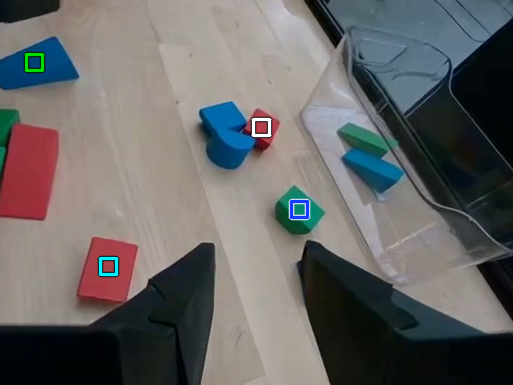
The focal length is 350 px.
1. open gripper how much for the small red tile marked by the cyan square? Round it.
1 inch
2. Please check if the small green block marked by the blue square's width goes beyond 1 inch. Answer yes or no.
yes
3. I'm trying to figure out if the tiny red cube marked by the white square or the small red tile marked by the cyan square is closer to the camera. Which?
the small red tile
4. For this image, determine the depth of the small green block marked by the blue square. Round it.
12 inches
